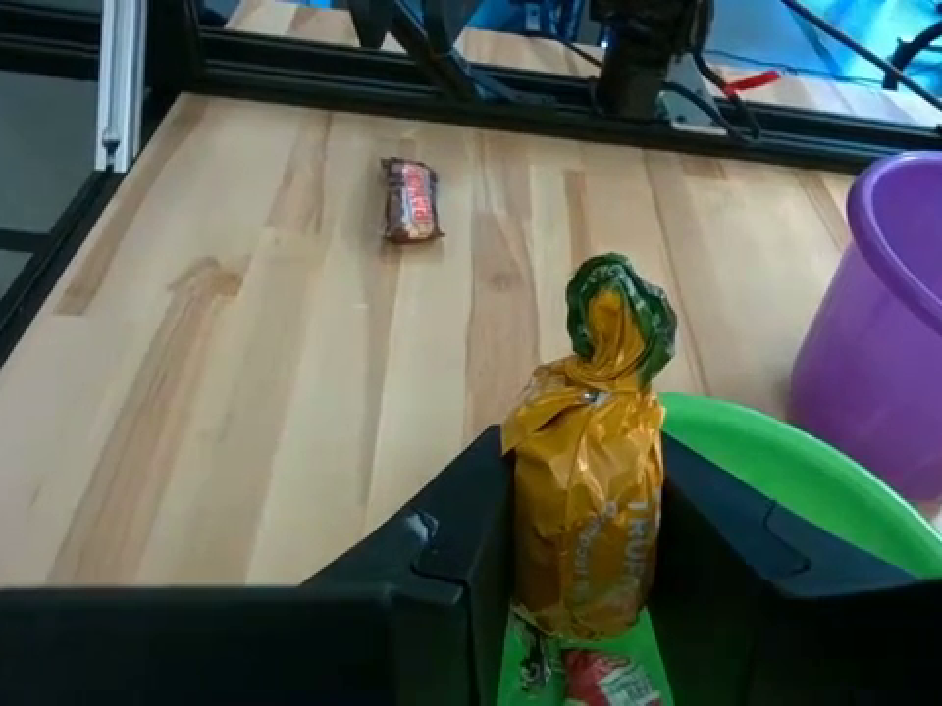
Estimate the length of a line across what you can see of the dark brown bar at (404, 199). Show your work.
True span ≈ 3.4 cm
Opposite edges: (385, 201), (436, 198)
Span in pixels = √((436 − 385)² + (201 − 198)²) = 51 px
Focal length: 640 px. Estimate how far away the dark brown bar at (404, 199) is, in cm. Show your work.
Depth = focal length × true span / span in pixels = 640 × 3.4 / 51 = 42.7 cm
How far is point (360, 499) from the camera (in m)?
0.30
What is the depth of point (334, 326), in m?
0.36
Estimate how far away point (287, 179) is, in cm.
44.3
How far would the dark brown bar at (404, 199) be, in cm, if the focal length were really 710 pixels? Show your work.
Depth = focal length × true span / span in pixels = 710 × 3.4 / 51 = 47.3 cm
